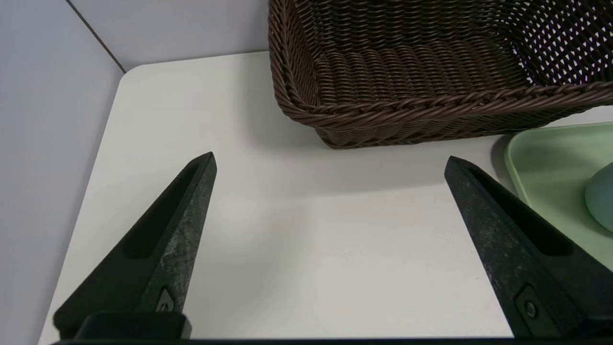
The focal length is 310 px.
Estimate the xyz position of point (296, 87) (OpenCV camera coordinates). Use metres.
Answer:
(-0.006, -0.066, 0.247)

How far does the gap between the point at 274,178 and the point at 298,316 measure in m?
0.130

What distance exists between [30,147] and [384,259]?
32.8cm

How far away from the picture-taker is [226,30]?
14.79 inches

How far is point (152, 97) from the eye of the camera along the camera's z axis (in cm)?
38.4

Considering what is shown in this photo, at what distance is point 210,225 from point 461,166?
0.799 ft

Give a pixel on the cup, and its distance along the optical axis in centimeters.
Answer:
(601,196), 25.2 centimeters

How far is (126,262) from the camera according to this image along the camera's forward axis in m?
0.071

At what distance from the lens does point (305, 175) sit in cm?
31.3

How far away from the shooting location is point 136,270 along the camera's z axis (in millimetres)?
69

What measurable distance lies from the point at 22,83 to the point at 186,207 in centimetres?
29.6

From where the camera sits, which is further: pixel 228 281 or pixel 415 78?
pixel 415 78

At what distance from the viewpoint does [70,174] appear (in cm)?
31.4

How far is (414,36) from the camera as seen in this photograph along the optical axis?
364mm

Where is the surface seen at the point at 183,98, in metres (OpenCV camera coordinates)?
(-0.147, -0.088, 0.378)

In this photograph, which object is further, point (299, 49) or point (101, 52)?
point (101, 52)

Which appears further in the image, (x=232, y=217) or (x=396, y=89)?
(x=396, y=89)

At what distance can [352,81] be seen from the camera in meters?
0.348
